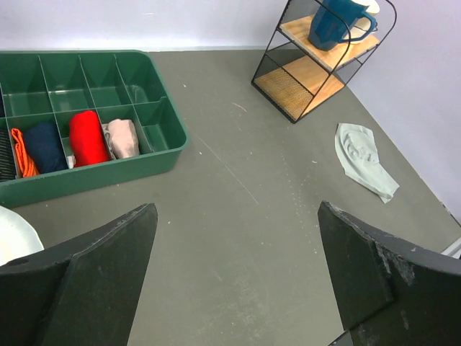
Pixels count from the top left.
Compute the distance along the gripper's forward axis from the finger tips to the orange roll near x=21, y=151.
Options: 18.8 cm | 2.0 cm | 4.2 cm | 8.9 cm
18.8 cm
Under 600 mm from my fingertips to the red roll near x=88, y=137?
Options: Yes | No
Yes
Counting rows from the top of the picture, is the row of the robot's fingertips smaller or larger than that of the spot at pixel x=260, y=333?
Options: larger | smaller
smaller
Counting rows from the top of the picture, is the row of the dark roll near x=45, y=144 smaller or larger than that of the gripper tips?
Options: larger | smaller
smaller
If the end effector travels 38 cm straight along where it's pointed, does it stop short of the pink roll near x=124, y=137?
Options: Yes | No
No
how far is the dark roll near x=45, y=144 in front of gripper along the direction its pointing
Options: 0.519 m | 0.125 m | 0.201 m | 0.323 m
0.201 m
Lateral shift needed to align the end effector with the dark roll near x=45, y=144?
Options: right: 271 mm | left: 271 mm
left: 271 mm
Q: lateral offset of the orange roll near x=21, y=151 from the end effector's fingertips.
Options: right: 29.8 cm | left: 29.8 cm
left: 29.8 cm
